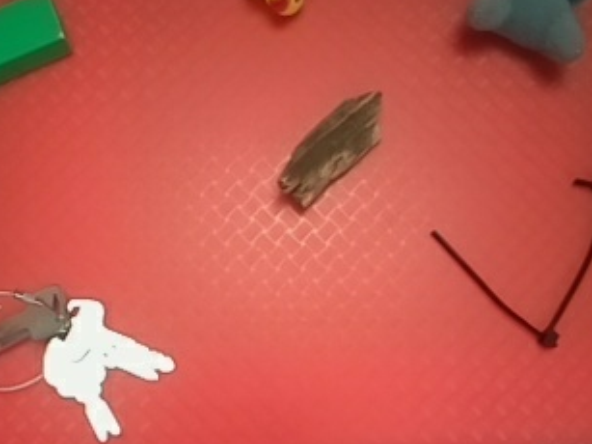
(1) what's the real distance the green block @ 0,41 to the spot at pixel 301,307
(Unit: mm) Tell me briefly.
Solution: That's roughly 188 millimeters.
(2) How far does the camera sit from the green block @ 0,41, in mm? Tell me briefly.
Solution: Depth: 305 millimeters.
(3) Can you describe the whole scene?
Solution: Several small objects are spread out on a red surface with a woven-looking pattern. A rough brown piece that looks like wood or bark lies near the middle, with keys at the lower left and a thin dark cord-like item at the right. Along the top edge are parts of a green block, a small yellow and orange object, and a soft-looking blue object.
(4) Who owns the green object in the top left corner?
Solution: Can't tell from the photo
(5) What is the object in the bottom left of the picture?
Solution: A bunch of keys on a ring
